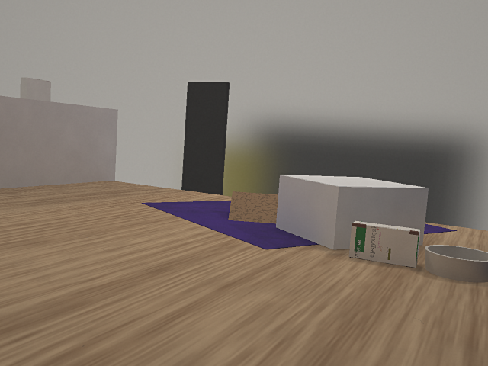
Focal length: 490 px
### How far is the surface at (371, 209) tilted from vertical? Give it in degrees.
0°.

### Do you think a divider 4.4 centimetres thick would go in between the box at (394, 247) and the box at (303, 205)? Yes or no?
No.

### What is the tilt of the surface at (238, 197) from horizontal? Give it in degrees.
25°.

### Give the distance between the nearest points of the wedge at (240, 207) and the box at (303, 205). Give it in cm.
1.6 centimetres.

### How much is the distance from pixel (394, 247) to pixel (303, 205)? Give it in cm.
15.6 centimetres.

